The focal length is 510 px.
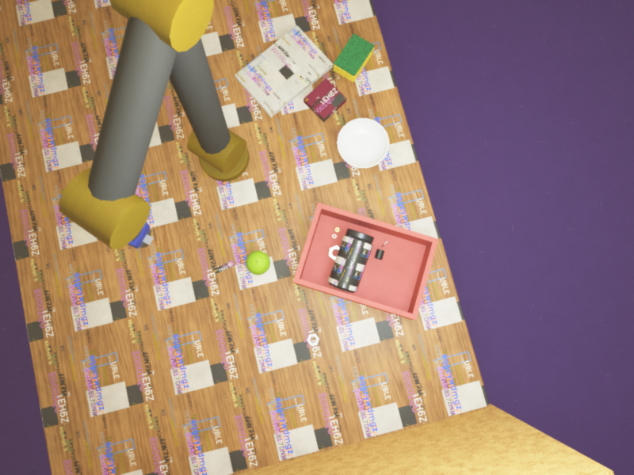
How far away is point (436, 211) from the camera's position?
1931mm

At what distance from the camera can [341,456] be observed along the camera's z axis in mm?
1131

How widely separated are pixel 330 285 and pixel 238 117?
0.500 metres

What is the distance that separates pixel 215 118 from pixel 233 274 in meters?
0.420

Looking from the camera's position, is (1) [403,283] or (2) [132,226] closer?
(2) [132,226]

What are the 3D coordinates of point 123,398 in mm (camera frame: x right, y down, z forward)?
(-470, 391, 1227)

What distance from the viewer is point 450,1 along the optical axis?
6.737ft

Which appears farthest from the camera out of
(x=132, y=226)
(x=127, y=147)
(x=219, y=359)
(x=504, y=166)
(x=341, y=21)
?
(x=504, y=166)

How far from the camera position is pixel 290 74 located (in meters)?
1.327

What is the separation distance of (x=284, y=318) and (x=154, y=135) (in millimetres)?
583

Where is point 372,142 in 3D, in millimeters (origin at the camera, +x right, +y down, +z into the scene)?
(143, -248, 1312)

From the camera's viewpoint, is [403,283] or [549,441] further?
[403,283]

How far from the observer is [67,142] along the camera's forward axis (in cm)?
131.9

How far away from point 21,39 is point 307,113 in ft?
2.626

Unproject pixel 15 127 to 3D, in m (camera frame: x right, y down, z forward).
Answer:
(-0.790, -0.290, 1.325)

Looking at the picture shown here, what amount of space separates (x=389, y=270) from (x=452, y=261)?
718mm

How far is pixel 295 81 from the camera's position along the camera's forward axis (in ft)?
4.346

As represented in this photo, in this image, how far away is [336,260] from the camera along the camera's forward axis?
1.208m

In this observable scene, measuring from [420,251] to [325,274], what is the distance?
246 mm

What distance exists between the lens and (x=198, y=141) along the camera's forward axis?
1.130 m

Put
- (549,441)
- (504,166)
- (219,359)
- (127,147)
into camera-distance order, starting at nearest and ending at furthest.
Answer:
(127,147) → (549,441) → (219,359) → (504,166)

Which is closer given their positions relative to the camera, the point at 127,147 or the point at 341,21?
the point at 127,147

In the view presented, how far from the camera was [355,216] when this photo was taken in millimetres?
1212
